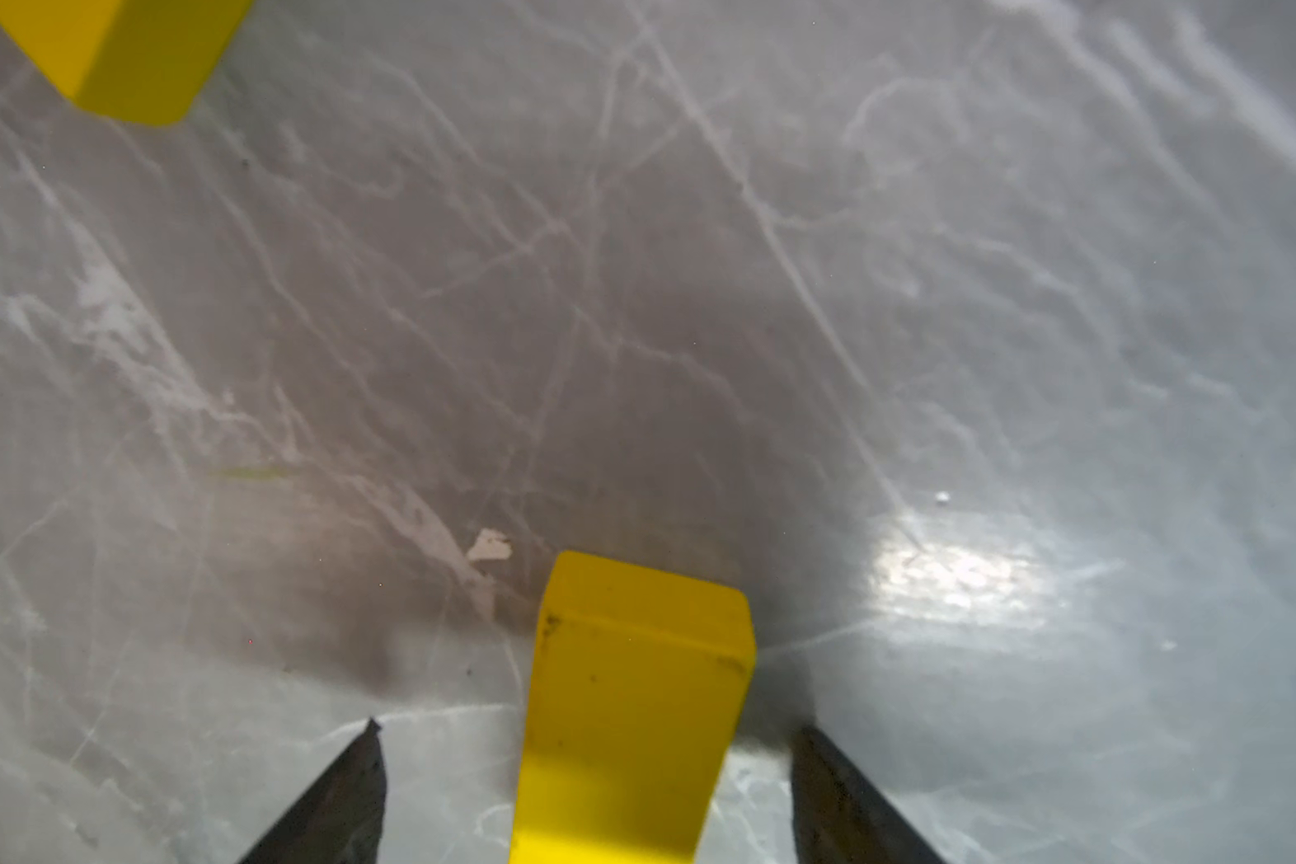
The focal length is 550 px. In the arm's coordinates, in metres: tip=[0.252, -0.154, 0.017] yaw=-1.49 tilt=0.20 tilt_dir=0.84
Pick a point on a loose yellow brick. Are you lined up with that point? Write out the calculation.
Loose yellow brick: pixel (628, 733)
Spot straight below the gripper: (593, 763)
Error right in the picture ≈ 0.006 m
Error up in the picture ≈ 0.015 m
Picture right, in the arm's axes = (cos(yaw), sin(yaw)) = (cos(-1.49), sin(-1.49)) = (0.081, -0.997)
Picture up, in the arm's axes = (-sin(yaw), cos(yaw)) = (0.997, 0.081)
Move = error right × picture right + error up × picture up = 0.006 × (0.081, -0.997) + 0.015 × (0.997, 0.081) = (0.015, -0.005) m
Target = tip + move = (0.252, -0.154) + (0.015, -0.005) = (0.267, -0.159) m
Distance to move = √(0.015² + (-0.005)²) = 0.016 m
Lined up (within 0.02 m)? 0.016 < 0.02, so yes
